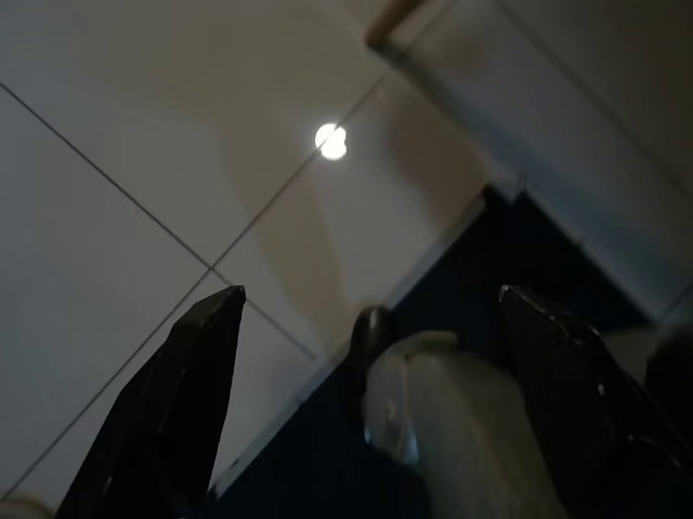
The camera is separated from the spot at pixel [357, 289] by 63.5 centimetres.
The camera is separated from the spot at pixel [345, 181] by 62.9 centimetres.
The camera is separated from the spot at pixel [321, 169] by 62.7 centimetres.
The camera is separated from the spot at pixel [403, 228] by 63.3 centimetres.
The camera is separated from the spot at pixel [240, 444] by 62.8 centimetres.
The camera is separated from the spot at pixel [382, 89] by 62.5 centimetres.
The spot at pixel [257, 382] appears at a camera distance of 63.0 centimetres.
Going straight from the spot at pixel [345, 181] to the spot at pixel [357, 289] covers 15.5 centimetres.
